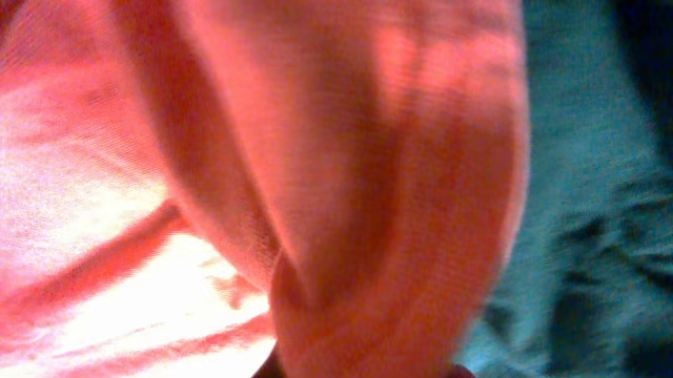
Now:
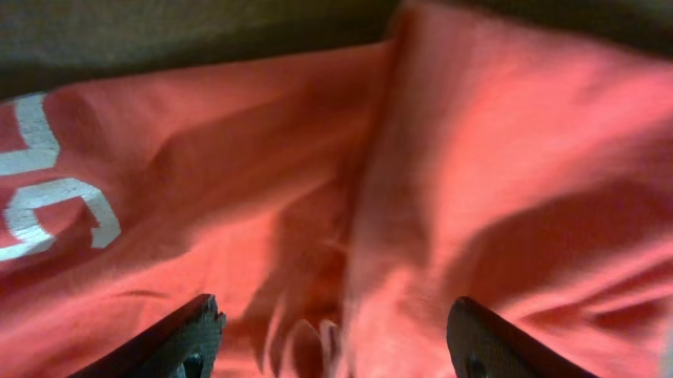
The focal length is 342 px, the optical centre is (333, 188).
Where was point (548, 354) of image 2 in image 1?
on the gripper
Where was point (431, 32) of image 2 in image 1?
out of view
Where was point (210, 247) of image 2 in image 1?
out of view
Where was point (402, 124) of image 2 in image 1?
out of view
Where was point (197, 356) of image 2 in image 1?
on the gripper
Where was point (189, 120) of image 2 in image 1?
out of view
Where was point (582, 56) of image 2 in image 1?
out of view
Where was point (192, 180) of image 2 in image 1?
out of view
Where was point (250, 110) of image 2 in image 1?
out of view
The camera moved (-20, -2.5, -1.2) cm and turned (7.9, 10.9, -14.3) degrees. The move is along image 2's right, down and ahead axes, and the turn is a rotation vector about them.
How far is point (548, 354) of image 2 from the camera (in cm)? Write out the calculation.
In image 1: it moves with the camera, so can't triangulate
Depth ≈ 6.2 cm
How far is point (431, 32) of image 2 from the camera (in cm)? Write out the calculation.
In image 1: out of view, so can't triangulate
Depth ≈ 8.8 cm
